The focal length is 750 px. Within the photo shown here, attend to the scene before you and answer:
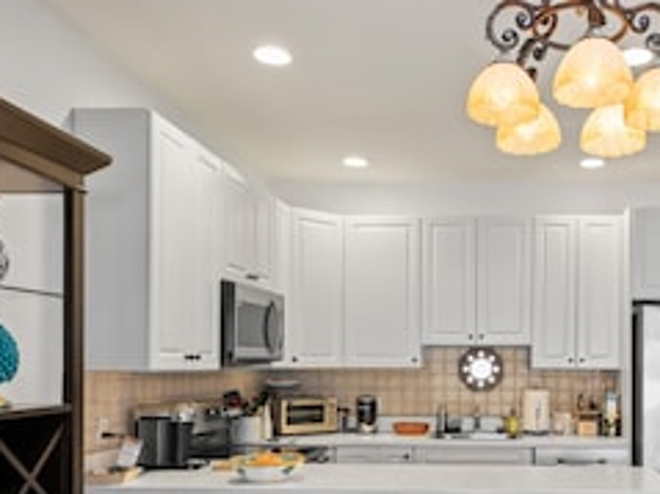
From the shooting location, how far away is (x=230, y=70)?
3462 millimetres

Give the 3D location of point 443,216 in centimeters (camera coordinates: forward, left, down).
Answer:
(499, -78, -19)

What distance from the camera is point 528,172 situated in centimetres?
482

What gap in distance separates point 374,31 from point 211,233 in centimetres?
128

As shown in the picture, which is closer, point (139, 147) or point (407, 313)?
point (139, 147)

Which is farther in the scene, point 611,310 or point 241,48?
point 611,310

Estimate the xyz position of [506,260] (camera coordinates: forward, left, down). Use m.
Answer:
(4.84, -1.18, 0.09)

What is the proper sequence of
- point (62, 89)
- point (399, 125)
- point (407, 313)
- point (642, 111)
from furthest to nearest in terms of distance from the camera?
point (407, 313) > point (399, 125) > point (62, 89) > point (642, 111)

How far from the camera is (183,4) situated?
2890mm

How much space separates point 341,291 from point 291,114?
1.47 m

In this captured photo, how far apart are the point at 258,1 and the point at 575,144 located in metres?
2.15

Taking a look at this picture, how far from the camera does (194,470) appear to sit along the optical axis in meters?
3.45

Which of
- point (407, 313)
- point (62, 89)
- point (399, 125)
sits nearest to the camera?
point (62, 89)

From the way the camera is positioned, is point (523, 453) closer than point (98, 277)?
No

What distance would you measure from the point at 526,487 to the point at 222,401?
2.30 meters

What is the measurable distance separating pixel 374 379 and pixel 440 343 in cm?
63

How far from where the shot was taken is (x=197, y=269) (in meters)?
3.53

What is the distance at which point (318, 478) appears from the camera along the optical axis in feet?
9.91

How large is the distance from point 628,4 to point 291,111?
1826 millimetres

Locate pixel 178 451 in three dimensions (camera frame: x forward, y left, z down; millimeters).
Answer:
(3500, 655, 937)

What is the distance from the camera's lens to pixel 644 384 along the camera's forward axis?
12.7 ft

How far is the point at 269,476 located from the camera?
2.98 metres

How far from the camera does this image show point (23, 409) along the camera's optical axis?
7.13ft
